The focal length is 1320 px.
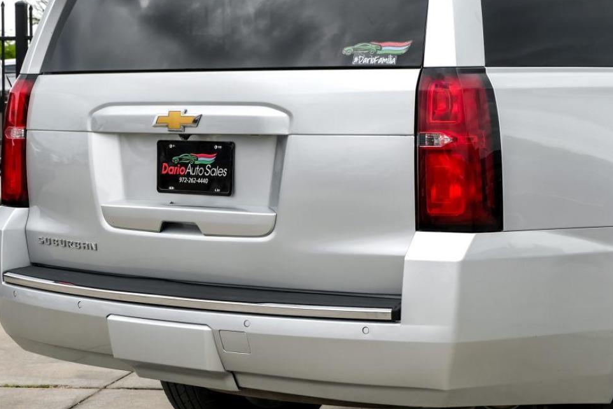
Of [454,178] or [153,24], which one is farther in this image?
[153,24]

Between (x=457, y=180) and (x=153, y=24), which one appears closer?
(x=457, y=180)

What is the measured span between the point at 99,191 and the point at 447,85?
118cm

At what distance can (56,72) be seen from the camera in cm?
430

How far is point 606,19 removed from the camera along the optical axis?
3955 millimetres

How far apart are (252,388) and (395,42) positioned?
1067 mm

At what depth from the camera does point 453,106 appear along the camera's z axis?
3507 millimetres

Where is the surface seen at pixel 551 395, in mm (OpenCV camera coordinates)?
(689, 538, 3721)

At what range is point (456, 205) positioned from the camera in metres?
3.48

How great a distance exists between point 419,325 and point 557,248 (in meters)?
0.46

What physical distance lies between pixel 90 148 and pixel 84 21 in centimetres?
47

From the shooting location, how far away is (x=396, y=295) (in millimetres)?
3552

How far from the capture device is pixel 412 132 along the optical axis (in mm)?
3539

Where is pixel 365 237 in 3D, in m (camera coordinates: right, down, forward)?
(0.16, 0.09, 3.59)

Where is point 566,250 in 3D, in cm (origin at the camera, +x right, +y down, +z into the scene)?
(71, 13, 362)

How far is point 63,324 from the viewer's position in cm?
407

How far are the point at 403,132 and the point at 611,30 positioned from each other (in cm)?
84

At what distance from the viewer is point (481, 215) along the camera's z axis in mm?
3488

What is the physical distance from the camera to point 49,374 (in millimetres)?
6376

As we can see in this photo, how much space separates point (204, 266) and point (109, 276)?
0.38 meters
